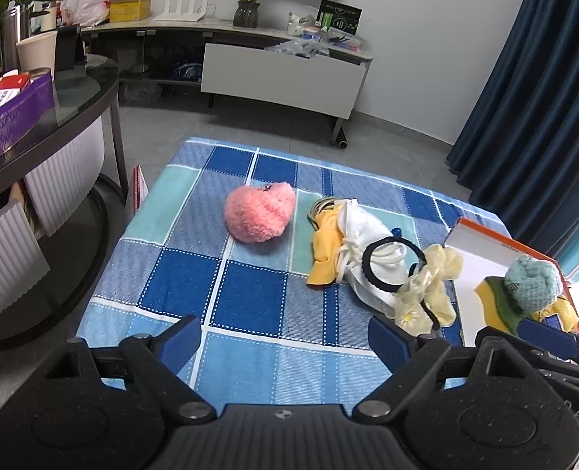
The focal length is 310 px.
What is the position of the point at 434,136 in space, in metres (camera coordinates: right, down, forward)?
(0.871, -0.602, 1.616)

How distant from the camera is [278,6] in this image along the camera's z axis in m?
1.127

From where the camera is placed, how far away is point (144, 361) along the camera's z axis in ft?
0.248

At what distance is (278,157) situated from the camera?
438mm

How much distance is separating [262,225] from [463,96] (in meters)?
1.699

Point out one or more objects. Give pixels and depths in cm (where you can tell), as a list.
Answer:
- pale yellow scrunchie (429, 294)
- fluffy pink heart (259, 212): 26.7 cm
- orange-rimmed white box (490, 236): 35.2 cm
- blue checked cloth (246, 298): 25.8 cm

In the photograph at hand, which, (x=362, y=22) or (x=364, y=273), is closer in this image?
(x=364, y=273)

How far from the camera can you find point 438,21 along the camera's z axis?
1118 millimetres

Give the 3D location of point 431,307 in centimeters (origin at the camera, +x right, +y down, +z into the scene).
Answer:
(13.2, 6.6, 25.5)

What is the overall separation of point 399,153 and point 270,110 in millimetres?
693

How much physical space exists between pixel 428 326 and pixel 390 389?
0.196m

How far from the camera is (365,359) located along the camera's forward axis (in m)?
0.239

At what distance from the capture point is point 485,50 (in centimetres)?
115.6

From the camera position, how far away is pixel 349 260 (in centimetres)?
27.8

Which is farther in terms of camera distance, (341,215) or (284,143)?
(284,143)

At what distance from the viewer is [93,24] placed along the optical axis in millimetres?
911

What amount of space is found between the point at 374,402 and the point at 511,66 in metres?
1.689
